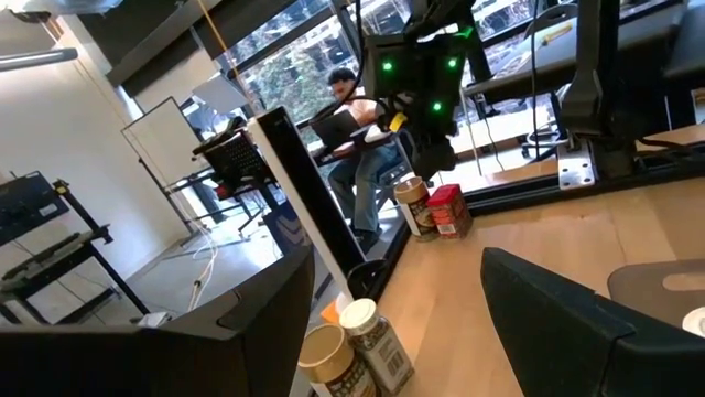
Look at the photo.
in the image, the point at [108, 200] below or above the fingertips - above
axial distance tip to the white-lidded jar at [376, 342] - 216 mm
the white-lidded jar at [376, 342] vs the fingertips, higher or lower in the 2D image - lower
